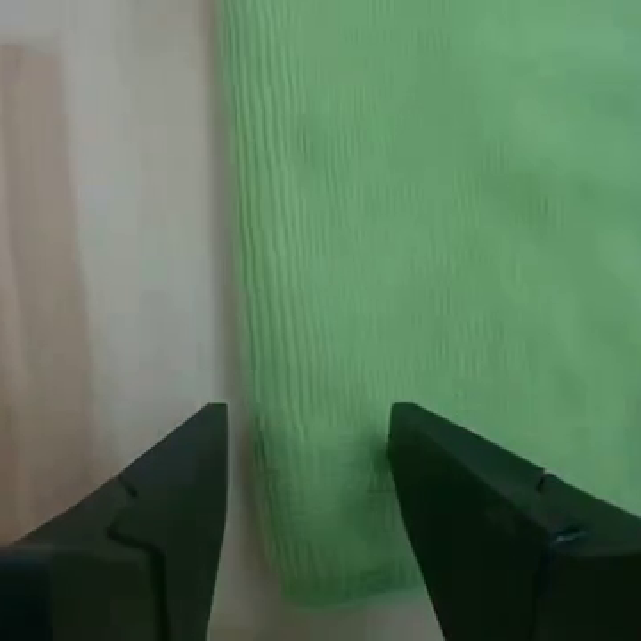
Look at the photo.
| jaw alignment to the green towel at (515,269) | 2 inches to the right and 1 inch up |
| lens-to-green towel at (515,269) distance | 5 inches |
